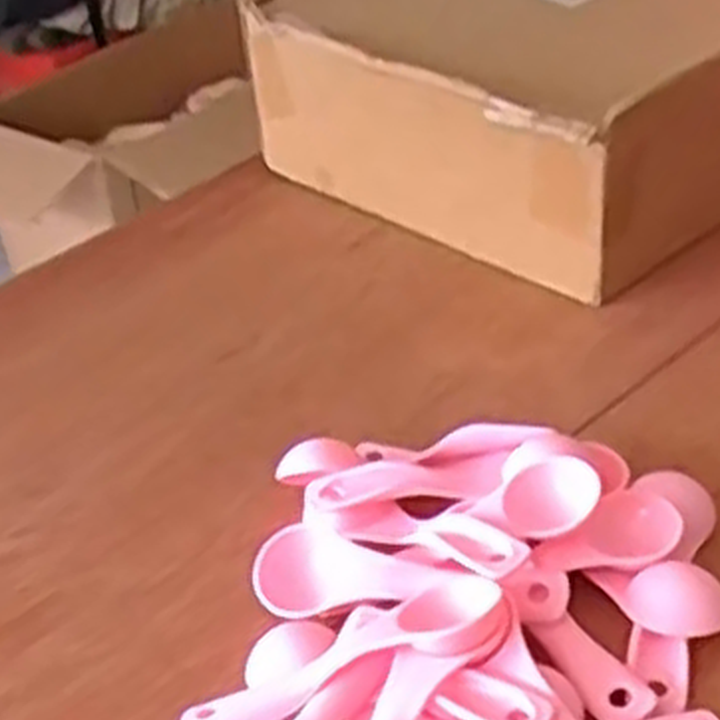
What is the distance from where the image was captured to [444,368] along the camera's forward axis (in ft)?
1.864

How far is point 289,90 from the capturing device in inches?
27.80

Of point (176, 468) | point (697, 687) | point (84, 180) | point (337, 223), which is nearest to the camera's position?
point (697, 687)

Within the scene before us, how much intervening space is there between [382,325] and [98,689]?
254 millimetres

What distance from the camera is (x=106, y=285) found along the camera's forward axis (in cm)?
66.1

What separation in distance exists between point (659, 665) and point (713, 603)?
0.093 feet

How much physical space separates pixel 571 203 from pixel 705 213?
100mm

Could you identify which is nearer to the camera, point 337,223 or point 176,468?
point 176,468

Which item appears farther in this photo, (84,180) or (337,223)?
(84,180)

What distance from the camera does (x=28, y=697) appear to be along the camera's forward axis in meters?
0.421

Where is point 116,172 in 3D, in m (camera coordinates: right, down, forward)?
(-0.405, -0.310, 2.019)

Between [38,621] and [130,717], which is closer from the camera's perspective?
[130,717]

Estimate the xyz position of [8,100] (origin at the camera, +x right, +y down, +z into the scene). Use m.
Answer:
(-0.707, -0.519, 2.456)

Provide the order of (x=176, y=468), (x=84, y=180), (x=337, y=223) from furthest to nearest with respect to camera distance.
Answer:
1. (x=84, y=180)
2. (x=337, y=223)
3. (x=176, y=468)

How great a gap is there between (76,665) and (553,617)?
0.174 metres

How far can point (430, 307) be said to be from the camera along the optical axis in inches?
24.24

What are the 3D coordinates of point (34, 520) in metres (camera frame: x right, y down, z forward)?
(-0.138, 0.068, 0.503)

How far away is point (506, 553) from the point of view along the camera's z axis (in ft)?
1.336

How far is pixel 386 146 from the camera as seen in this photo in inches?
26.77

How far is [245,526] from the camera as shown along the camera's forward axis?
476 millimetres

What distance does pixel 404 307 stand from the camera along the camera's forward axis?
618 mm

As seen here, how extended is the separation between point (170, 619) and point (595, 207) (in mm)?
278

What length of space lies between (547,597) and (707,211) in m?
0.302
